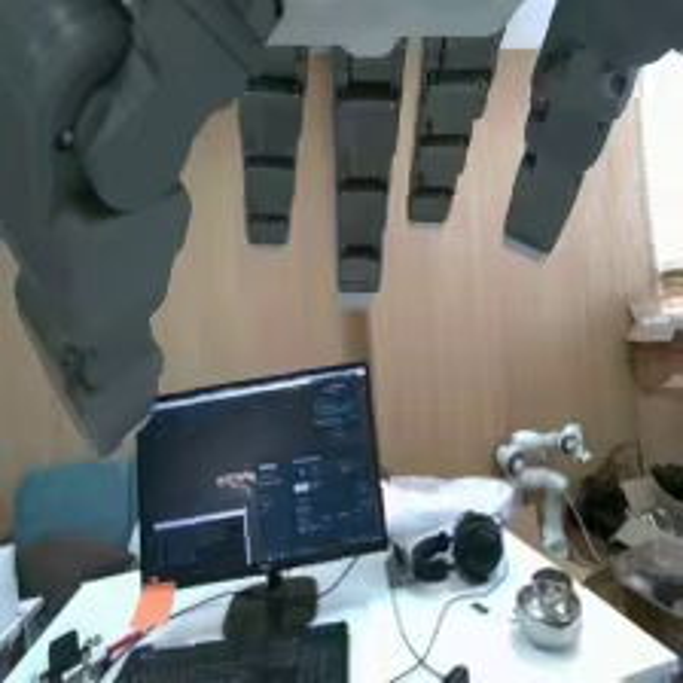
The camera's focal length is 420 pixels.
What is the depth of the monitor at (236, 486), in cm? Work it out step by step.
Real size ≈ 53.3 cm
Opposite edges: (143, 497), (376, 472)
Apparent size = √((376 - 143)² + (497 - 472)²) = 234 px
Depth = focal length · real size / apparent size = 420 · 53.3 / 234 = 95.7 cm
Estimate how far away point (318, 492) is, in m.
0.956
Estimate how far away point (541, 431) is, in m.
2.907
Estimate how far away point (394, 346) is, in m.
2.594
